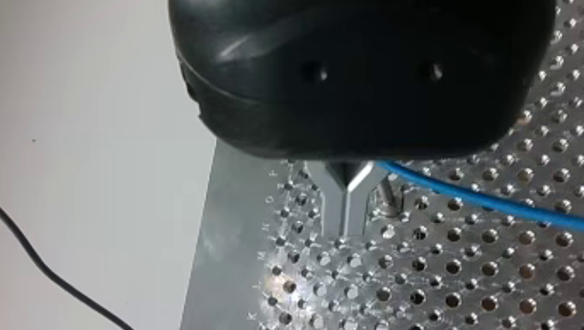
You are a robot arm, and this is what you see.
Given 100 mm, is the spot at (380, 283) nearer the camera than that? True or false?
False
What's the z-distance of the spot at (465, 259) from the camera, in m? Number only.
0.305
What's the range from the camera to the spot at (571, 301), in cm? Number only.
28.1
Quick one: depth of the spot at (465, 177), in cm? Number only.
32.5
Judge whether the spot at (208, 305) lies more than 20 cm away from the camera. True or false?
True
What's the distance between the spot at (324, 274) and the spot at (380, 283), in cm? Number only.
3.6
